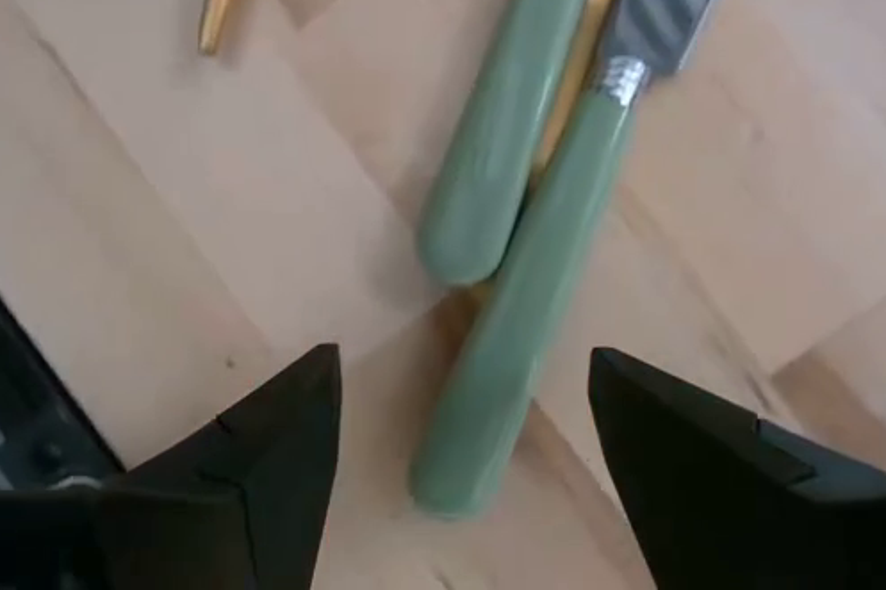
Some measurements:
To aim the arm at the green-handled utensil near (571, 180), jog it 2cm to the right and 3cm up.
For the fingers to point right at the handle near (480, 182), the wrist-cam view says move up.
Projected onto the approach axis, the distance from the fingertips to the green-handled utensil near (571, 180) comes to 3cm.
